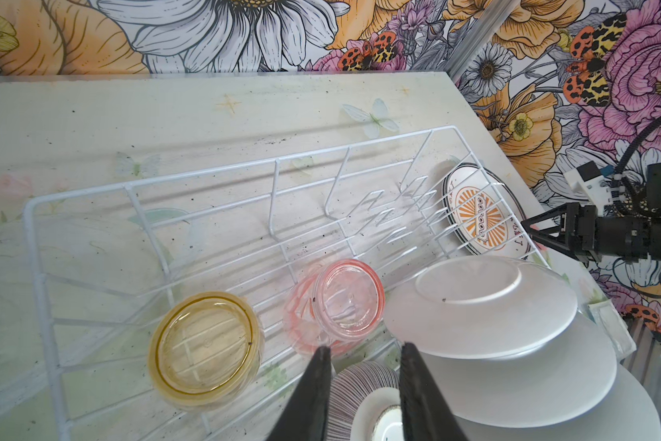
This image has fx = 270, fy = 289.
jaw tips to the pink tumbler seen at (337, 304) forward along the gripper's axis - 10.0 cm
